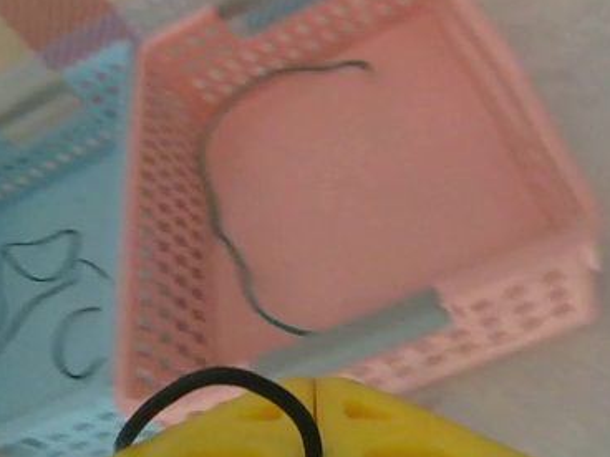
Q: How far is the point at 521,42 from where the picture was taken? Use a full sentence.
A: From the viewpoint of this photo, the point at 521,42 is 412 millimetres away.
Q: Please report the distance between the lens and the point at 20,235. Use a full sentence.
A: The point at 20,235 lies at roughly 531 millimetres from the camera.
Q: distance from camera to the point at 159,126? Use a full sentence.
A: Along the camera's viewing axis, the point at 159,126 is 429 millimetres out.
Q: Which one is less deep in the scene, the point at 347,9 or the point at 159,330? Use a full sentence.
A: In this photo, of the point at 347,9 and the point at 159,330, the one closer to the camera is the point at 159,330.
